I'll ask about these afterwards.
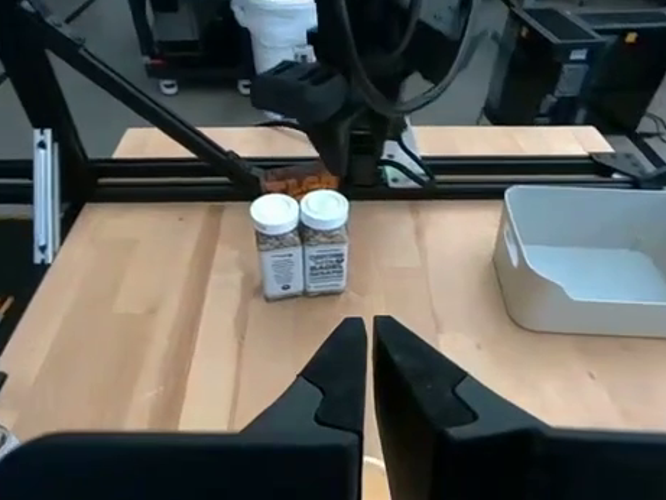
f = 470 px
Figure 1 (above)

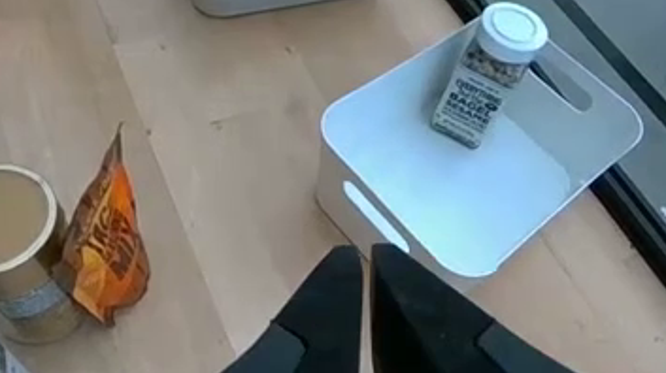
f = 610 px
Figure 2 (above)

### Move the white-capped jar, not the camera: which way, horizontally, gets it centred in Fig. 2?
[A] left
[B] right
[A]

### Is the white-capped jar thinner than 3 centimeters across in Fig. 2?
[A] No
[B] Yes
[A]

